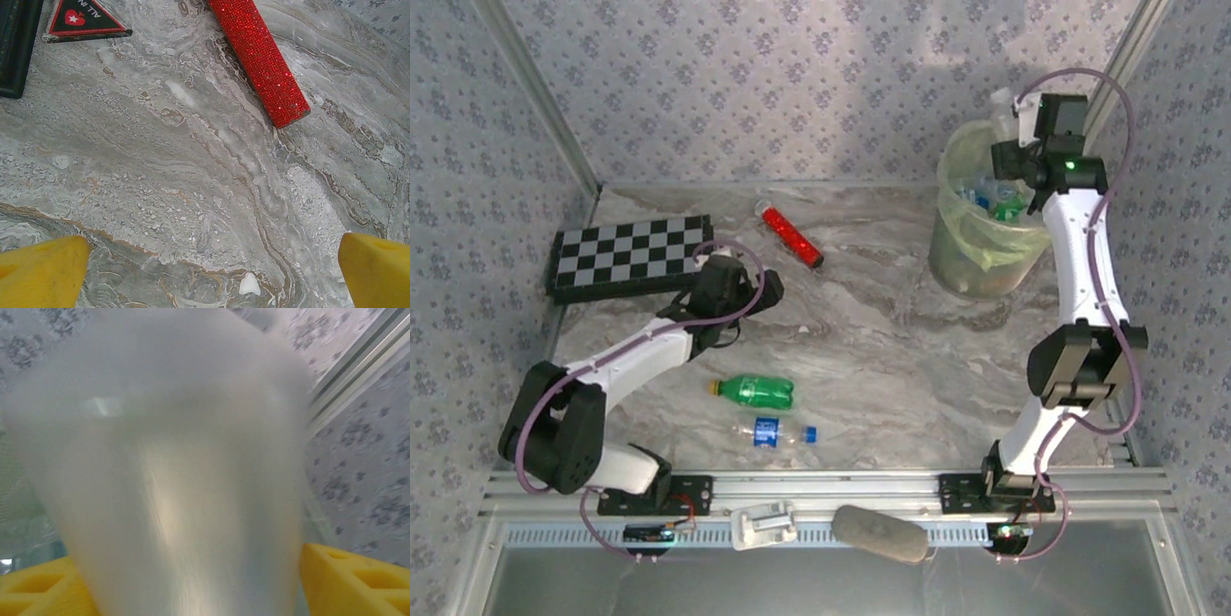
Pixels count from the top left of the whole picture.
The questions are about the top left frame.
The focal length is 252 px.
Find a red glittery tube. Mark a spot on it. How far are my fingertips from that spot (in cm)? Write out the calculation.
Where the fingertips would meet: pixel (211, 249), depth ≈ 9.3 cm
Red glittery tube: pixel (259, 57), depth ≈ 24.5 cm
Forward = object depth - fingertip depth = 24.5 - 9.3 = 15.2 cm
Right of the fingertips ≈ 4.9 cm
Down from the fingertips ≈ -12.9 cm
Straight-line distance = sqrt(forward^2 + right^2 + down^2) = sqrt(15.2^2 + 4.9^2 + (-12.9)^2) = 20.5 cm
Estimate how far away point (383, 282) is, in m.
0.071
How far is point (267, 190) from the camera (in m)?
0.247
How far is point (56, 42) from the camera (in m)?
0.195
